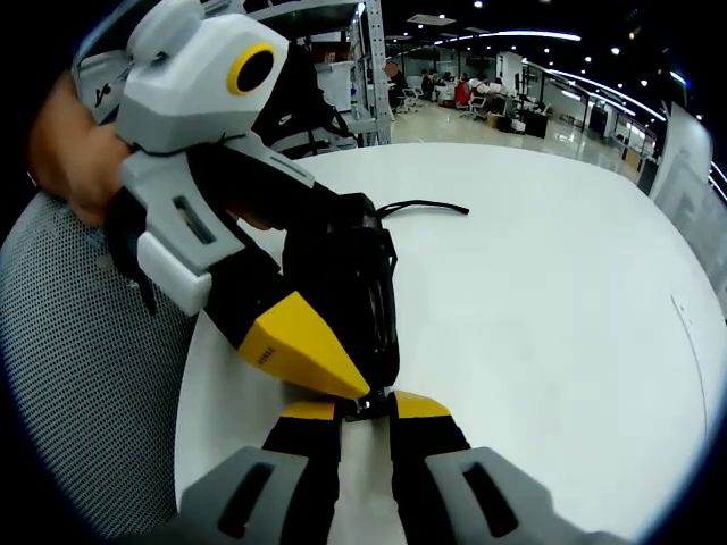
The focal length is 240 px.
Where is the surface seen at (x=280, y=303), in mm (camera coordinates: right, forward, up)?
(-28, 73, -7)

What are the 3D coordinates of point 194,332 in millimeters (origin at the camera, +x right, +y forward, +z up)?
(-146, 161, -43)

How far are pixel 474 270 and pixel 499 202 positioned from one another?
0.132 m

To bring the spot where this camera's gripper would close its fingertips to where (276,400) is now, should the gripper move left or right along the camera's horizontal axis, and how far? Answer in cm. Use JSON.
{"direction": "left", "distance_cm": 5.9}

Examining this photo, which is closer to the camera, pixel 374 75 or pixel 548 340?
pixel 548 340

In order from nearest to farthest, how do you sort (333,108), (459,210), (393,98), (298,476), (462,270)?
(298,476) → (462,270) → (459,210) → (333,108) → (393,98)

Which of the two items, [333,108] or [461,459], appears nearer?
[461,459]

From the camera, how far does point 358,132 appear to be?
30.69 inches

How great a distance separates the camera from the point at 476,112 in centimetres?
334.1

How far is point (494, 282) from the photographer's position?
0.172m

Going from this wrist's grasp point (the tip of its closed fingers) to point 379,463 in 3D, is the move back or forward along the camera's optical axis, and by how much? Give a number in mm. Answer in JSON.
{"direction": "back", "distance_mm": 27}

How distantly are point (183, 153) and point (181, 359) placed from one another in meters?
0.172

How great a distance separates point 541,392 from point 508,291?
3.26 inches

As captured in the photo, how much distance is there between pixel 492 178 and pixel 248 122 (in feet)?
1.044

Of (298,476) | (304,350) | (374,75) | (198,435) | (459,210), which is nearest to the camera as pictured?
(298,476)

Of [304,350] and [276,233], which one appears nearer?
[304,350]

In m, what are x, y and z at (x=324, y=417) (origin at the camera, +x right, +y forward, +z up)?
(-0.017, 0.082, -0.053)

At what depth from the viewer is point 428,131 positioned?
286.3 cm

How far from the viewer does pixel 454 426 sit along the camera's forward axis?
0.235ft

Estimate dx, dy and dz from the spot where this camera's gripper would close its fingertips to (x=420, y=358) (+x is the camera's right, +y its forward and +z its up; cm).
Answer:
(2.8, 1.3, 1.5)

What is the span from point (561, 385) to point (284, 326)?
0.554 ft

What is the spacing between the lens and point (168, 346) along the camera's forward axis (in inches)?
5.87

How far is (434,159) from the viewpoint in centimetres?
34.1

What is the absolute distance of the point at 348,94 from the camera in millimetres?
847

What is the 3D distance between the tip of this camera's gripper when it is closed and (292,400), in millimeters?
50

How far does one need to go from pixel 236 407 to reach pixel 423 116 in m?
4.653

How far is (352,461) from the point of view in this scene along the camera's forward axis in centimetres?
10.0
